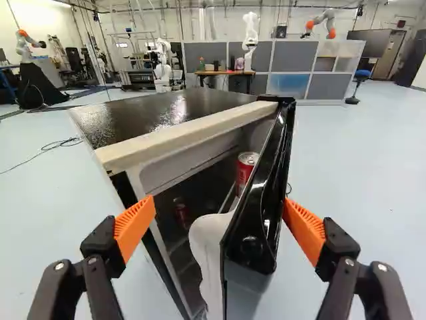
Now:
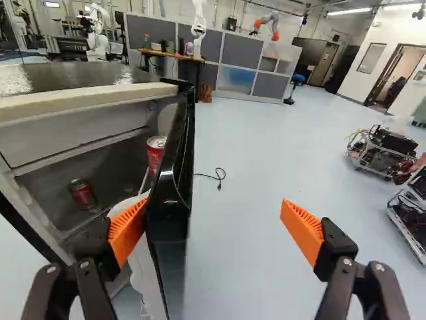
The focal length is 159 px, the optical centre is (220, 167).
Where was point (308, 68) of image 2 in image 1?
[370, 61]
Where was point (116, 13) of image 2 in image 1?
[172, 43]
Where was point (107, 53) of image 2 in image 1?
[170, 80]
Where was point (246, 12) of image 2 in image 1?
[291, 16]
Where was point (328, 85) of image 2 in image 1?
[397, 78]
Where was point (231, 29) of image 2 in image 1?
[281, 36]
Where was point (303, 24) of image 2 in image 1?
[359, 16]
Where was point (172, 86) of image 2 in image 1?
[275, 104]
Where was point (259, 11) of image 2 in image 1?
[306, 13]
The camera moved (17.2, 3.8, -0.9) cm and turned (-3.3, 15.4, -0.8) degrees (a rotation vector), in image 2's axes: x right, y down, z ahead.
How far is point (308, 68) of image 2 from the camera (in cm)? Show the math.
Same point in image 1: (370, 61)
Lens distortion: too large to triangulate
Depth by eye ≈ 734.5 cm
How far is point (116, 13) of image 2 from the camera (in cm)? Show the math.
Same point in image 1: (172, 43)
Lens distortion: too large to triangulate
Depth by eye ≈ 505.4 cm
